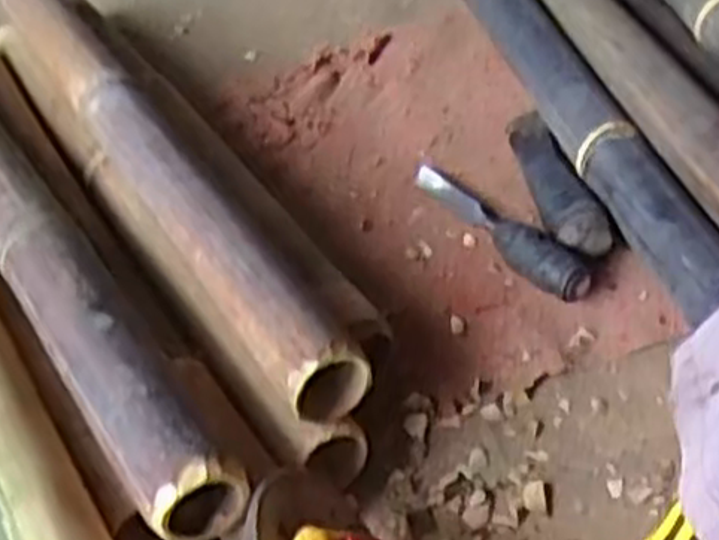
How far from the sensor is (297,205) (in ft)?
2.88

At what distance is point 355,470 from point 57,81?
0.48 m

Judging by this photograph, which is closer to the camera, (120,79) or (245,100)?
(120,79)

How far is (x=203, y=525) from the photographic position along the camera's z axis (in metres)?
0.61

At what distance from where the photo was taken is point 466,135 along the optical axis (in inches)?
36.06

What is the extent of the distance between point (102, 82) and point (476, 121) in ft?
1.06

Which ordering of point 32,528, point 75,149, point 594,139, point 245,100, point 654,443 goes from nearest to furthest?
point 32,528 < point 654,443 < point 594,139 < point 75,149 < point 245,100

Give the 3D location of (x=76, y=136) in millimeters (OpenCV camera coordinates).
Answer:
(-243, -116, 916)

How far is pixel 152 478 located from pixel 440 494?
0.638ft

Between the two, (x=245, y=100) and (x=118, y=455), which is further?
(x=245, y=100)

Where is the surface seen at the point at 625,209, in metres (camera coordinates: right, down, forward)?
(0.197, -0.045, 0.754)

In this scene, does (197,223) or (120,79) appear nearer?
(197,223)

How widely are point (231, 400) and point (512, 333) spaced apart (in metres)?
0.20

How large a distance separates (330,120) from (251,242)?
0.28 m

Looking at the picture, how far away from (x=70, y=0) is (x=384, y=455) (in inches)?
24.96

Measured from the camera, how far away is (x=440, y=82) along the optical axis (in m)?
0.97

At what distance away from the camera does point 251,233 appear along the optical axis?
735 mm

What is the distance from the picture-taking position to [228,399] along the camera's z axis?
702 mm

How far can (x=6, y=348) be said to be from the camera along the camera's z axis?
2.340 feet

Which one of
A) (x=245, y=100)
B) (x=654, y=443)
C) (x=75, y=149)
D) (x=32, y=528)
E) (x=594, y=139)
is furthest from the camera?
(x=245, y=100)

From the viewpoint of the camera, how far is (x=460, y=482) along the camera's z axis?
26.89 inches

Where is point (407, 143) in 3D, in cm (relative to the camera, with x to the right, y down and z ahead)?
(4.4, -11.3, 92.2)

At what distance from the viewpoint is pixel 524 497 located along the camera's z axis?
0.66 m
